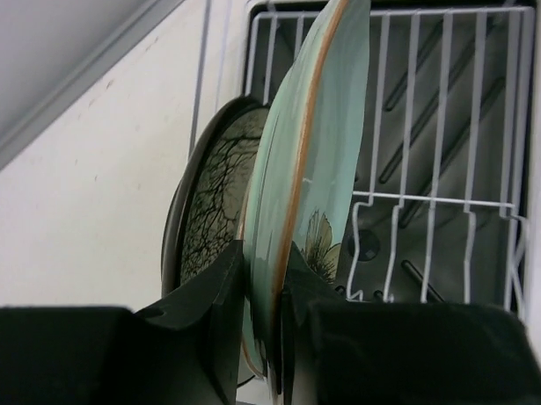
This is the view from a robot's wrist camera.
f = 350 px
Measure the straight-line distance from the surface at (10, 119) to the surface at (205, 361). Measured in 3D, the distance from the surface at (10, 119) to the surface at (205, 361) is 63.9 cm.
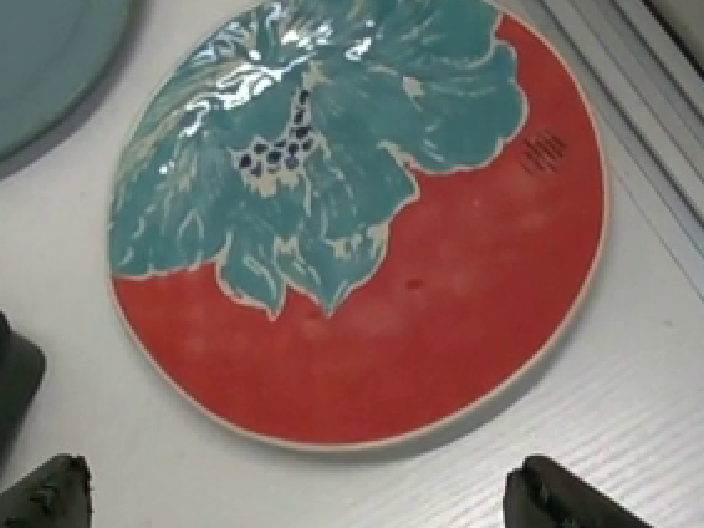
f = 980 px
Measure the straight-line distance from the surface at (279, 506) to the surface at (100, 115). Measured in 3D, the distance from the surface at (279, 506) to the surface at (100, 115) is 21.1 cm.
